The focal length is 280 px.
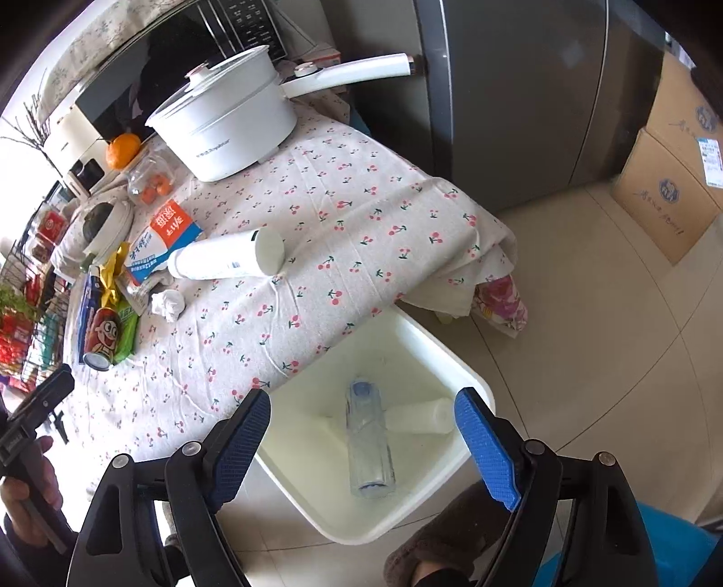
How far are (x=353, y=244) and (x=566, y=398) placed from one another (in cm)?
50.2

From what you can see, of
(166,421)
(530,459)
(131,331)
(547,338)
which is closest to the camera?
(530,459)

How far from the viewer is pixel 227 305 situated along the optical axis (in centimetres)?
28.4

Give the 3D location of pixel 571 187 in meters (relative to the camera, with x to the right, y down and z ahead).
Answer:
(0.627, -0.393, 0.597)

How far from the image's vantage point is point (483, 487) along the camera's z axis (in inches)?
15.16

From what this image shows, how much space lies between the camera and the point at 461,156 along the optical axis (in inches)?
15.59

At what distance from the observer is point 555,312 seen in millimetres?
495

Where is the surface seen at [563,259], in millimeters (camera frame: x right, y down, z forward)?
(478, -138, 530)

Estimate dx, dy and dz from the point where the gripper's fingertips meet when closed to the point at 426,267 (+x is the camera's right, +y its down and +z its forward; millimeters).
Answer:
(56, -82, 118)

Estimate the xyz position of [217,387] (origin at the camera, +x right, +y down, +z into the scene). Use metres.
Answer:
(-0.145, 0.070, 0.245)

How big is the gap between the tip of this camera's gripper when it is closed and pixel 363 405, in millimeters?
283

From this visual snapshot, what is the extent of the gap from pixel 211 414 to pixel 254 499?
1.288 feet

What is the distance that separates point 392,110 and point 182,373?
0.636m

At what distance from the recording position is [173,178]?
16.63 inches

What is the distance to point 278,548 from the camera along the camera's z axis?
42.6 cm

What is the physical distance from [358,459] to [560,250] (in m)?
0.633

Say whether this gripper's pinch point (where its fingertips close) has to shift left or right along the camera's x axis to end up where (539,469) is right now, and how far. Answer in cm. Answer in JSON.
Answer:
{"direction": "right", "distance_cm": 5.0}

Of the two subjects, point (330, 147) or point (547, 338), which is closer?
point (330, 147)

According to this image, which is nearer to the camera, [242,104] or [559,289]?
[242,104]

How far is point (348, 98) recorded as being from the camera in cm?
58.8

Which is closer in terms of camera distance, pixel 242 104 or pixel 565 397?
pixel 242 104

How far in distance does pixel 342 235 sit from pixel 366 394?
9.47 inches

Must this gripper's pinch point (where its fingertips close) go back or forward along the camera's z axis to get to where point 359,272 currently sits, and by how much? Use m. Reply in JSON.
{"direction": "forward", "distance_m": 0.125}

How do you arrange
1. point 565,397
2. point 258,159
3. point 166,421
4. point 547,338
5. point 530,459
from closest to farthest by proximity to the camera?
point 530,459
point 166,421
point 258,159
point 565,397
point 547,338

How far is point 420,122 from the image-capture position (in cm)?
42.5

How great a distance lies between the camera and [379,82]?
45.9 centimetres

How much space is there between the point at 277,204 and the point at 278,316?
16.5 cm
